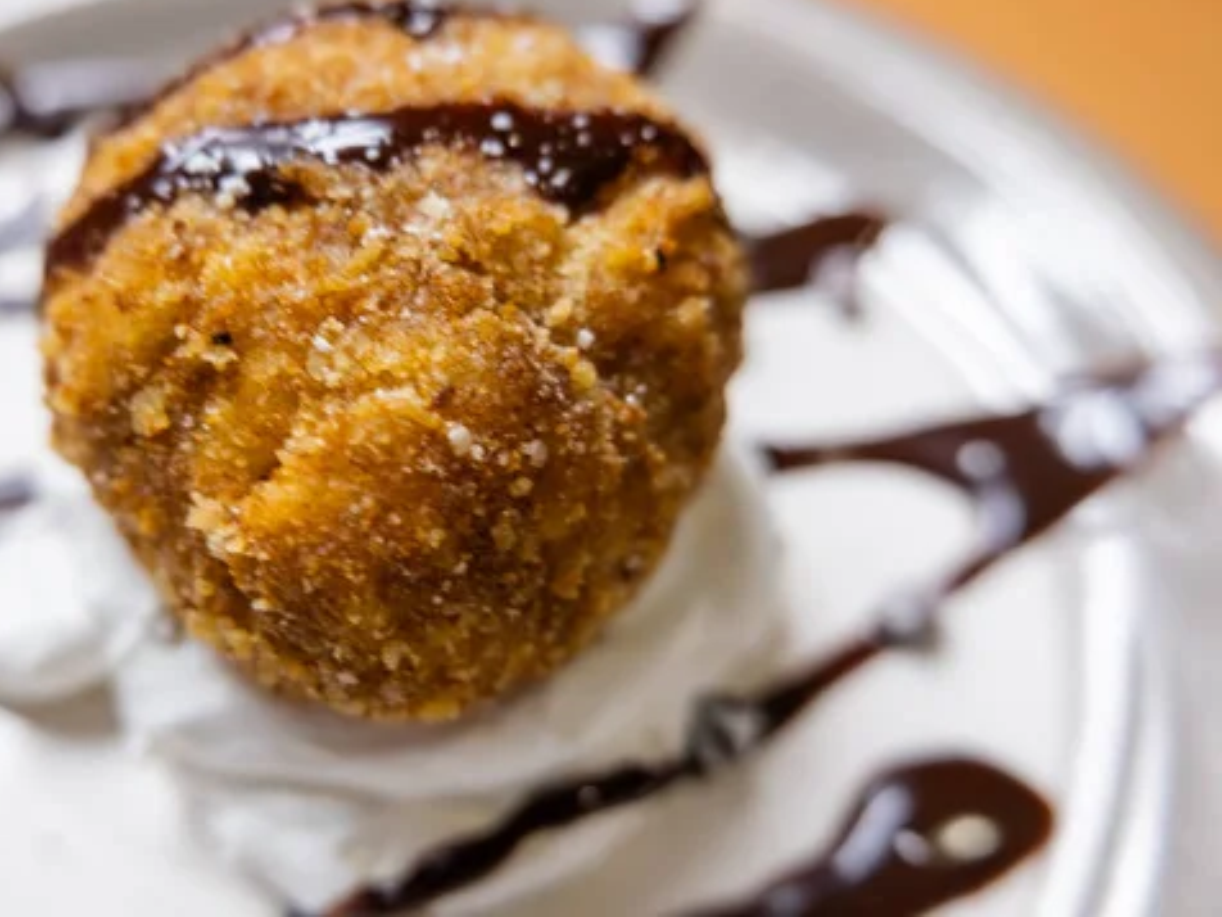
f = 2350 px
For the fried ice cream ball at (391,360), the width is 7.0 cm.
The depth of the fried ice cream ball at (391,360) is 22.5 cm.
